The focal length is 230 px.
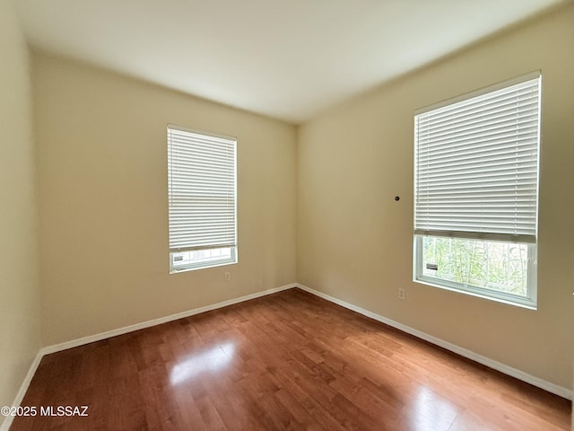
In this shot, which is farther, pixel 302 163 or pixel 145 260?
pixel 302 163

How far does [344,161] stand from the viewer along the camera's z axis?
3178mm

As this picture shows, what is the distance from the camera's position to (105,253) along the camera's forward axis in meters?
2.36

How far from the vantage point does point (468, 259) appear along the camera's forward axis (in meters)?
2.16

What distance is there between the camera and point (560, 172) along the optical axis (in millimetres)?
1630

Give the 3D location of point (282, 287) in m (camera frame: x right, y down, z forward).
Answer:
(-0.08, 1.22, 3.84)

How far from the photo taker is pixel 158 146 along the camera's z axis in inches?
105

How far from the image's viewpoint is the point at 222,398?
163cm

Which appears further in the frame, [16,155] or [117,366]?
[117,366]

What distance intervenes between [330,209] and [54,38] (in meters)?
3.31

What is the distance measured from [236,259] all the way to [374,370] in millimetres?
2147

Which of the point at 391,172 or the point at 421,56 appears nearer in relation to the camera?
the point at 421,56

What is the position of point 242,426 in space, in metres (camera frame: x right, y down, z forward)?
(-0.28, 1.31, 1.42)

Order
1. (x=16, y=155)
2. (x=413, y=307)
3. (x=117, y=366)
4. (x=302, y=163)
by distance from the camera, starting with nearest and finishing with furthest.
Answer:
1. (x=16, y=155)
2. (x=117, y=366)
3. (x=413, y=307)
4. (x=302, y=163)

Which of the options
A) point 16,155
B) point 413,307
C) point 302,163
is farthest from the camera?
point 302,163

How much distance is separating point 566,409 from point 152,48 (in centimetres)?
418

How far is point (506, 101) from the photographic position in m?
1.86

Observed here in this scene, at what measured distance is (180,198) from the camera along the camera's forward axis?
285 cm

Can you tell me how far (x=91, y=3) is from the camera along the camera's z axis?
1.59 meters

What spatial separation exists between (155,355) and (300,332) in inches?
56.1

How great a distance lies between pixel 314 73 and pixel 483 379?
10.4 feet

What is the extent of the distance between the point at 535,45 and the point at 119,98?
3.74 m

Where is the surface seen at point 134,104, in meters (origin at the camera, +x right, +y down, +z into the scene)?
(-1.68, -1.23, 2.52)
